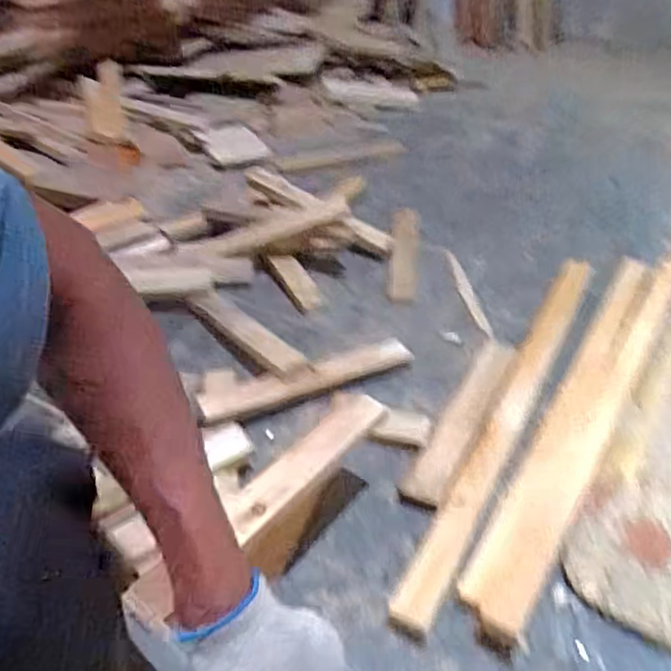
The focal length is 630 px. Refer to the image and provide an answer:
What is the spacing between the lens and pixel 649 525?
0.615m

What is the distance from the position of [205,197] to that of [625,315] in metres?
0.736

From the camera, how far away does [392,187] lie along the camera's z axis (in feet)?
4.140

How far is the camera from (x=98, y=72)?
4.813 feet

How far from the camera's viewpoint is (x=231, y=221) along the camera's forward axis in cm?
105.1

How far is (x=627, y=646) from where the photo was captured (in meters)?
0.538

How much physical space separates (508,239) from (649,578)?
634 millimetres

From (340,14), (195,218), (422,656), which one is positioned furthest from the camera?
(340,14)

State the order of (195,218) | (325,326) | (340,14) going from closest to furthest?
1. (325,326)
2. (195,218)
3. (340,14)

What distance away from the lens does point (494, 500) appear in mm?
639

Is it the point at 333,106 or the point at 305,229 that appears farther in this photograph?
the point at 333,106

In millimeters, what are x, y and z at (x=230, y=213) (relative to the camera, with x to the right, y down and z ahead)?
(-180, -208, 1072)

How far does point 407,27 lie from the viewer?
7.001ft

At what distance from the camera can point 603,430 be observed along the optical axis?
27.50 inches

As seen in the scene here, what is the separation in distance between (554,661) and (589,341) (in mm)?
402

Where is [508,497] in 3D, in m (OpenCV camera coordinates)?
(0.177, 0.166, 0.642)

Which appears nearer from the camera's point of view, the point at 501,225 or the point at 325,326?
the point at 325,326

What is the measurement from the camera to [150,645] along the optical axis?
17.00 inches

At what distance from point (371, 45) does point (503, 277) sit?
1.237 meters

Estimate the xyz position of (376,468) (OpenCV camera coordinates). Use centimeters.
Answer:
(4.6, 14.8, 69.7)

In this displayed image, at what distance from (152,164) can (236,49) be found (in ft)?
2.315

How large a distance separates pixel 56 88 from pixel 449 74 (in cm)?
101.8

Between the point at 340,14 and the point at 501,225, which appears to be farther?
the point at 340,14
